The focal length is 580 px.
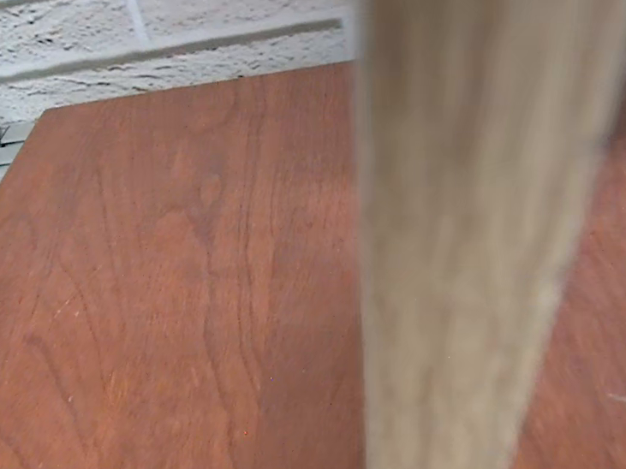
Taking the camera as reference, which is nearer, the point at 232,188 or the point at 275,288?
the point at 275,288

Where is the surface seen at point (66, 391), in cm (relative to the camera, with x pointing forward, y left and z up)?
(22.0, 10.2, -6.0)

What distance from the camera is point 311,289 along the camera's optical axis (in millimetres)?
249

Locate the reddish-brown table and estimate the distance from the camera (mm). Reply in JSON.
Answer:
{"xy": [128, 408], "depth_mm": 210}

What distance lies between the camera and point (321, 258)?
0.26 meters

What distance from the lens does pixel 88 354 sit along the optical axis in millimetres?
234

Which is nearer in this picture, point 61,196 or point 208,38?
point 61,196

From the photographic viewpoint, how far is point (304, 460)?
0.19m

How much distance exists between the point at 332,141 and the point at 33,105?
0.841 ft

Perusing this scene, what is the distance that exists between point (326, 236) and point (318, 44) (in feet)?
0.59

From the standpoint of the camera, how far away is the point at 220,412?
0.20 metres

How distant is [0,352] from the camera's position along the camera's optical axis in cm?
24.1

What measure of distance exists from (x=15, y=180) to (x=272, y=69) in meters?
0.18

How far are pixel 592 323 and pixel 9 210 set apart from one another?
300 mm

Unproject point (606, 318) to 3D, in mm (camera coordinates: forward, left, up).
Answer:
(221, -102, -31)

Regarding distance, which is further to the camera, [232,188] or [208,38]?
[208,38]

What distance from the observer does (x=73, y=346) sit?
0.24 meters

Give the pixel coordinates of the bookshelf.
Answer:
(465, 276)

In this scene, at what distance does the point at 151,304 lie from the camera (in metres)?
0.25
